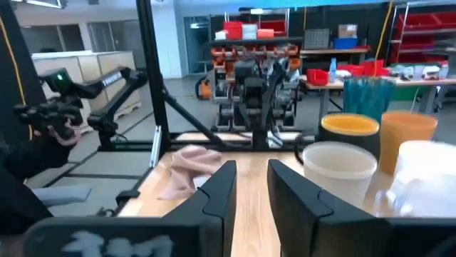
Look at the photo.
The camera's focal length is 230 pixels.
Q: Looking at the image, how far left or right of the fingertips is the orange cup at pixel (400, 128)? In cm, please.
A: About 27 cm to the right, I think.
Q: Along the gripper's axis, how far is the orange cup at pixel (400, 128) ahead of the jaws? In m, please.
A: 0.26 m along the approach axis.
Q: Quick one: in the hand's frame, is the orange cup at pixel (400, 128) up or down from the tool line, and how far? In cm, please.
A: It's 7 cm down in the gripper's frame.
